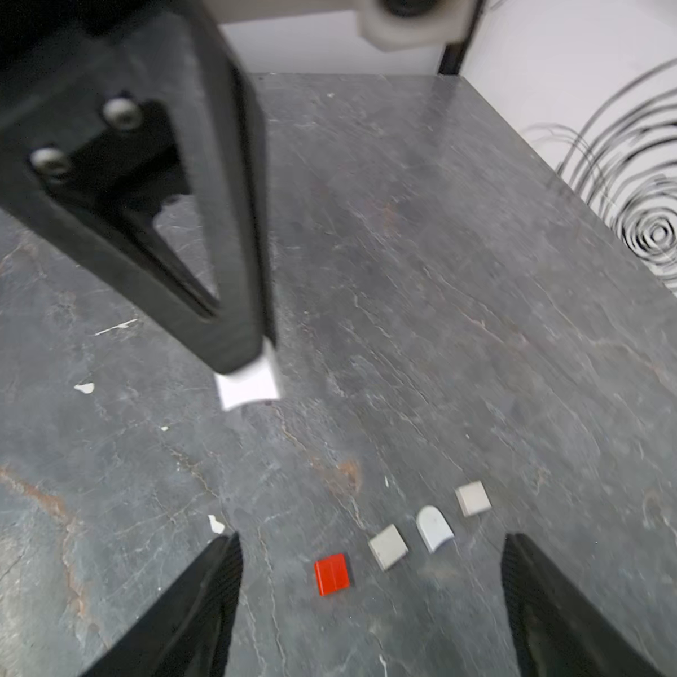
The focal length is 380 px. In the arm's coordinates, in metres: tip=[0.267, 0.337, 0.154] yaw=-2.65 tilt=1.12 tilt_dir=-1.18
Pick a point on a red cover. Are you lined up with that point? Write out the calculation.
Red cover: pixel (332, 574)
Where the gripper would land if lowered vertically: (321, 600)
Offset right in the image ≈ 0.005 m
Offset up in the image ≈ 0.011 m
Image right, in the arm's axes = (cos(yaw), sin(yaw)) = (cos(-2.65), sin(-2.65)) = (-0.882, -0.472)
Image up, in the arm's axes = (-sin(yaw), cos(yaw)) = (0.472, -0.882)
Move = offset right × image right + offset up × image up = 0.005 × (-0.882, -0.472) + 0.011 × (0.472, -0.882) = (0.001, -0.012) m
New position = tip + move = (0.267, 0.337) + (0.001, -0.012) = (0.268, 0.325) m
Length of the move = √(0.001² + (-0.012)²) = 0.012 m
Lined up (within 0.02 m)? 0.012 < 0.02, so yes
